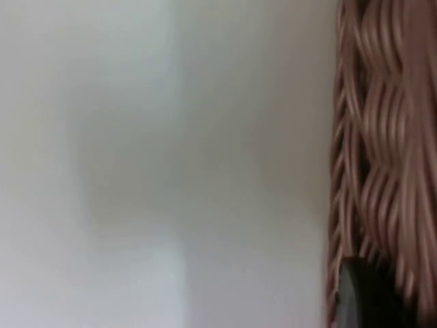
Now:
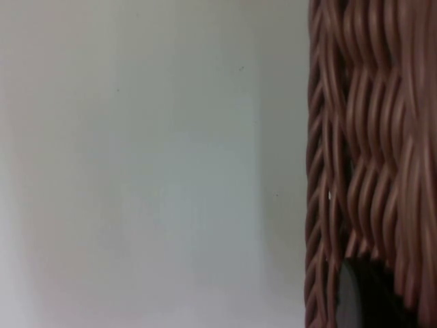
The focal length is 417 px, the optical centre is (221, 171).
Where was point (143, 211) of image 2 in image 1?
out of view
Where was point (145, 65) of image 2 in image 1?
out of view
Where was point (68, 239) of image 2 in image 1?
out of view
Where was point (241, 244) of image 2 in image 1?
out of view
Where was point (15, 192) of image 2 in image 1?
out of view
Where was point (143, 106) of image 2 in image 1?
out of view
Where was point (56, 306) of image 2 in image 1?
out of view
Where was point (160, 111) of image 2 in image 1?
out of view
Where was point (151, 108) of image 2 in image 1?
out of view
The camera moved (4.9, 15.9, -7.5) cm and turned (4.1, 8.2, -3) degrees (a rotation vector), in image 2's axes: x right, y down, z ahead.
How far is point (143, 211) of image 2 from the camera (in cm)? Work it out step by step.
Same point in image 1: out of view, so can't triangulate
Estimated depth ≈ 24.9 cm
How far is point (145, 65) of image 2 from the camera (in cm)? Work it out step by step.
Same point in image 1: out of view, so can't triangulate
Estimated depth ≈ 23.4 cm
